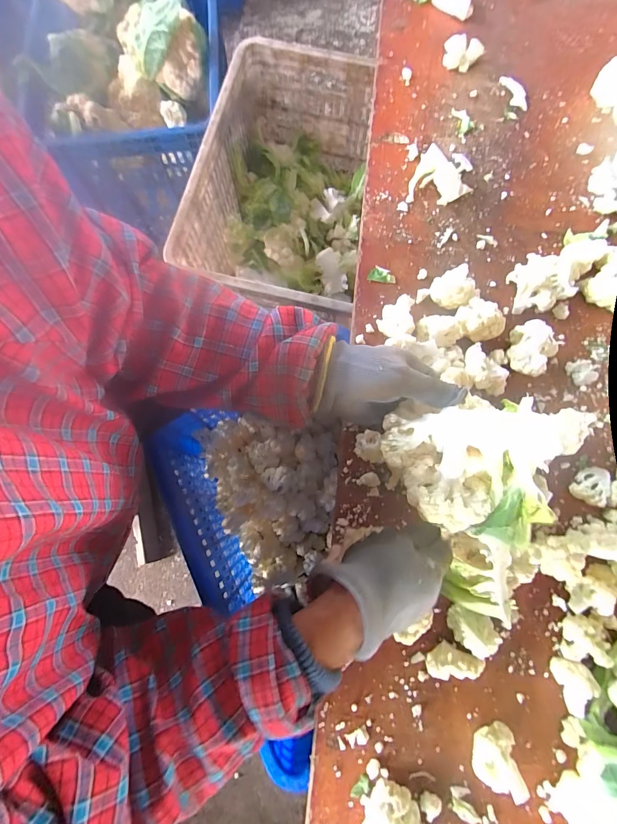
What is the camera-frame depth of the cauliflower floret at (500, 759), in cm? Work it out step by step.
Edges: (495, 721), (519, 805)
Actual span parallel to the image plane: about 8.3 cm
Span in the image = sqrt((519 - 495)^2 + (805 - 721)^2) = 87 px
Focal length: about 350 px
Distance = focal length * actual span / span in the image = 350 * 8.3 / 87 = 33.4 cm
